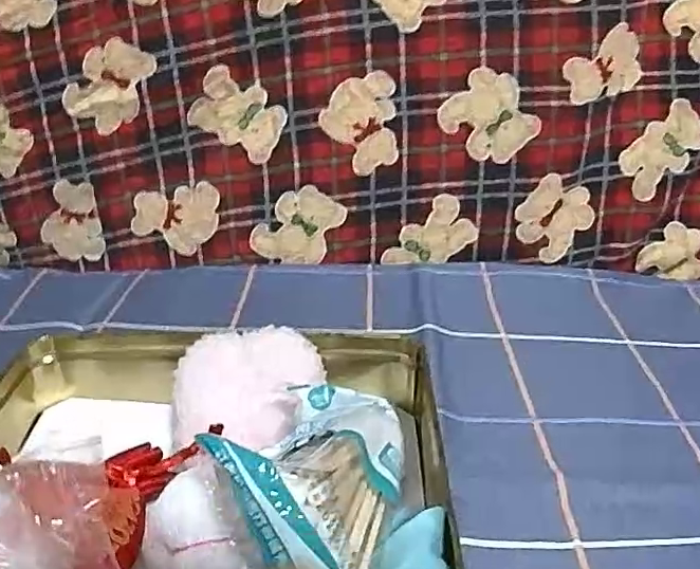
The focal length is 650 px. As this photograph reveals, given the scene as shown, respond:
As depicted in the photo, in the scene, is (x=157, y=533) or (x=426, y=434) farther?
(x=426, y=434)

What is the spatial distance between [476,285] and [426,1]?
0.695ft

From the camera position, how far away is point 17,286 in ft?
1.573

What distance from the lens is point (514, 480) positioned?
286 millimetres

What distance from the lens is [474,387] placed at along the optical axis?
1.169 feet

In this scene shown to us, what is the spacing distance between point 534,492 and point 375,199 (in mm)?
280

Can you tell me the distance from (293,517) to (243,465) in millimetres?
18

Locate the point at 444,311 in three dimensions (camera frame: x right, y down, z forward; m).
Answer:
(0.064, 0.018, 0.440)

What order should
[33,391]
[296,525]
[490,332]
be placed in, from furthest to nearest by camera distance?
[490,332]
[33,391]
[296,525]

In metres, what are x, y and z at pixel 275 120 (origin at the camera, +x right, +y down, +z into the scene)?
(-0.054, -0.123, 0.471)

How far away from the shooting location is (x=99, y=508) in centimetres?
17.0

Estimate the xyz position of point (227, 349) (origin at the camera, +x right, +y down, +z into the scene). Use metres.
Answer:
(-0.053, 0.028, 0.278)

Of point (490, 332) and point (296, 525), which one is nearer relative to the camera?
point (296, 525)

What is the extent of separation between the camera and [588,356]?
1.286 feet

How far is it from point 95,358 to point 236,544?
164 millimetres

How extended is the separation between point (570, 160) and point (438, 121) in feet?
0.344

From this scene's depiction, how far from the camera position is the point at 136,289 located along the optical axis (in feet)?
1.540

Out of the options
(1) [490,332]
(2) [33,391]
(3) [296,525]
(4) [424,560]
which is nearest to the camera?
(3) [296,525]

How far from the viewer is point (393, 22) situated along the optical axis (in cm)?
44.1

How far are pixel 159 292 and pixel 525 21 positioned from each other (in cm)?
33.1

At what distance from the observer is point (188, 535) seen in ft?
0.595

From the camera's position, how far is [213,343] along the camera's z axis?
0.283m
